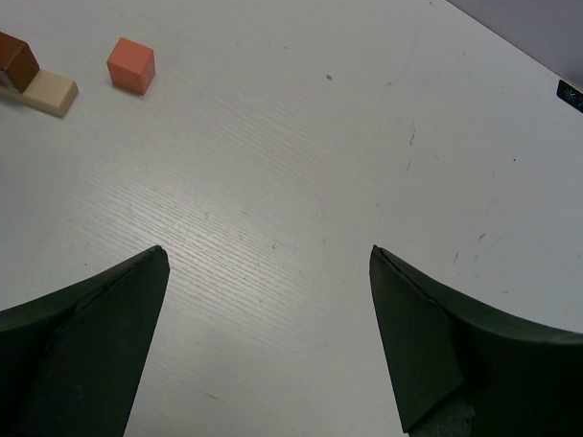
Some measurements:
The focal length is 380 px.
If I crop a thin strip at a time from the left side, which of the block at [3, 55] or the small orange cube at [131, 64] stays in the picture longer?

the small orange cube

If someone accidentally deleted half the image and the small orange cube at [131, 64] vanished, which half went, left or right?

left

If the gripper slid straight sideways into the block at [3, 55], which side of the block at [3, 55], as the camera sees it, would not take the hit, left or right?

left

